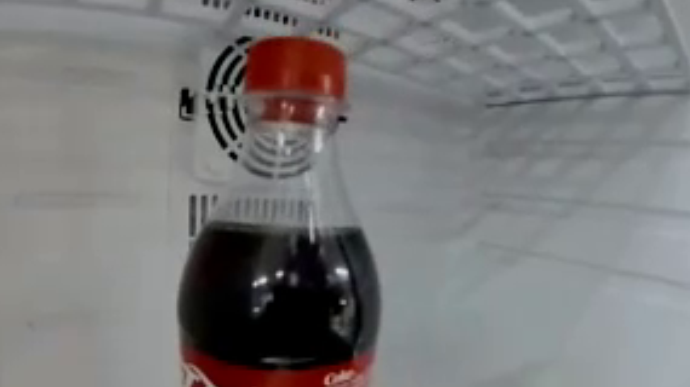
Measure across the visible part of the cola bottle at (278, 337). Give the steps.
Real size ≈ 4.6 cm
Opposite edges: (182, 337), (374, 337)
Size in the image = 374 − 182 = 192 px
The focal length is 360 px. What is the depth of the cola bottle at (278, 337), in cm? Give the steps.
Distance = focal length × real size / size in the image = 360 × 4.6 / 192 = 8.6 cm
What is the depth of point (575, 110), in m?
0.220
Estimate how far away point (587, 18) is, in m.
0.124
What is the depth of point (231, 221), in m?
0.084
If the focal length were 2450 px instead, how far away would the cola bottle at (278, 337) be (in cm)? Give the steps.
Distance = focal length × real size / size in the image = 2450 × 4.6 / 192 = 58.7 cm
